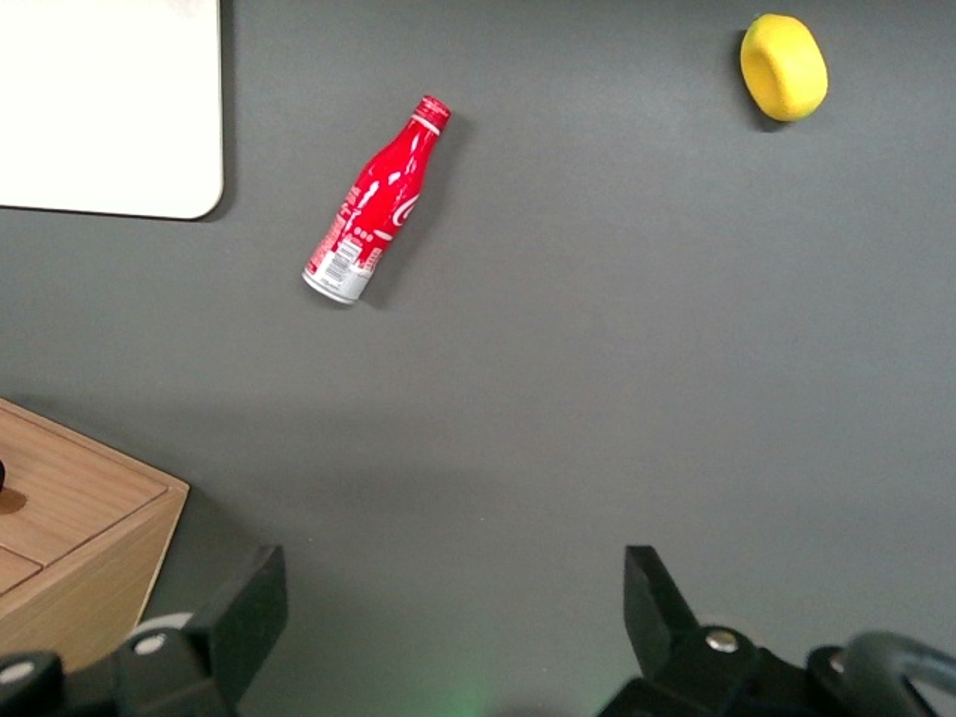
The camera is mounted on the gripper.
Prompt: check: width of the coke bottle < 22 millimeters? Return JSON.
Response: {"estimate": false}

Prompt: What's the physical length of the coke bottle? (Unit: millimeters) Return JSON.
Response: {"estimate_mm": 190}

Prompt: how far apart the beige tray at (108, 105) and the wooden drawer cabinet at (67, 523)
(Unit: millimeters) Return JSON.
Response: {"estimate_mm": 367}

